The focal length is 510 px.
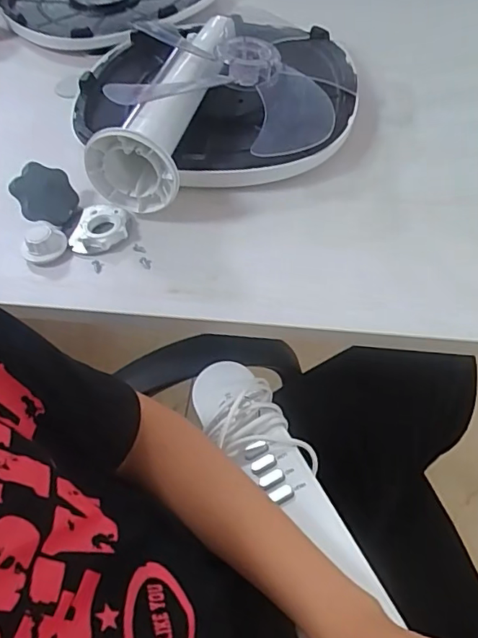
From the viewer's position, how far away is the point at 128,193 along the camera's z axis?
0.594 metres

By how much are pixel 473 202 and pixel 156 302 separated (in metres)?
0.393

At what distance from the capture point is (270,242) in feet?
1.969

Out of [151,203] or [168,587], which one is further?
[151,203]

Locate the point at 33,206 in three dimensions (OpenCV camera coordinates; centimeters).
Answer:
(-23.4, -12.9, 58.3)

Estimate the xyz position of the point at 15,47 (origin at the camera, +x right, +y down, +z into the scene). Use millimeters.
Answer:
(-399, -484, 898)

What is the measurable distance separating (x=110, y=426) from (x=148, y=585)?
4.65 inches

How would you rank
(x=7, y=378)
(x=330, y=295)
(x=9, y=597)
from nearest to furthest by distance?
(x=9, y=597) < (x=7, y=378) < (x=330, y=295)

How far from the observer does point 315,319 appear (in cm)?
51.6

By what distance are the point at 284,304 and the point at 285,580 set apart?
0.842 ft

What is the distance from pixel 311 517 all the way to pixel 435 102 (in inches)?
23.28

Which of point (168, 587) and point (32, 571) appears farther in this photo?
point (168, 587)

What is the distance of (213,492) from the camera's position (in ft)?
1.325

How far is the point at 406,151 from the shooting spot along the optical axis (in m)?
0.670

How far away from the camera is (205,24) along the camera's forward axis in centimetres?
82.6

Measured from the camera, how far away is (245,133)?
694 mm

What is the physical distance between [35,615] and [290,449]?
0.910 feet

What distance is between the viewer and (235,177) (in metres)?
0.620

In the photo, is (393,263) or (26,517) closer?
(26,517)

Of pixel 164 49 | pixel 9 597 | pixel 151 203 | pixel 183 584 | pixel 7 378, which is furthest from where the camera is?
pixel 164 49

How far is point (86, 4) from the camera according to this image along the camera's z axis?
98.1 centimetres

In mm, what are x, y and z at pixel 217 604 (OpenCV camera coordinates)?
(-15, 198, 372)

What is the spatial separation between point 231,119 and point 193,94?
0.115 meters
